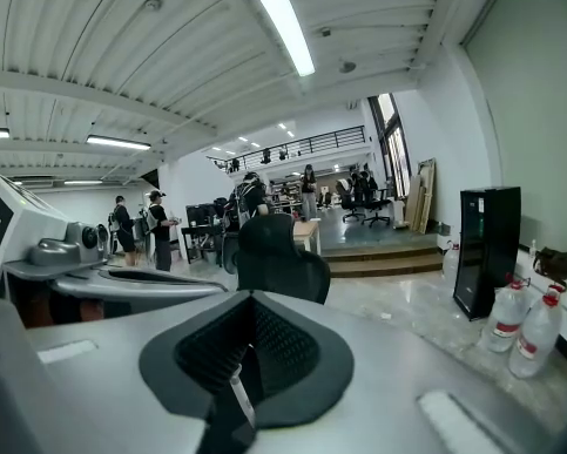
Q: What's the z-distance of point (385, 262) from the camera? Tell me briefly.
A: Estimated at 2.42 m.
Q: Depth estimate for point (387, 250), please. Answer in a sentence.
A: It's roughly 2.52 m from the lens.
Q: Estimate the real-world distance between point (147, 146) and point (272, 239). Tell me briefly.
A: About 3.33 m apart.
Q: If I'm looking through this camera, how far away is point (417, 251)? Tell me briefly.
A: Looks like 2.32 m.
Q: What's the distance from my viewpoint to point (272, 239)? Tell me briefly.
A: 0.73 m.
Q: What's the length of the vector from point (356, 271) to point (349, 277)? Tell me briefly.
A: Somewhere around 0.13 m.
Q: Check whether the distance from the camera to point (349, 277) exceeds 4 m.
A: Nope
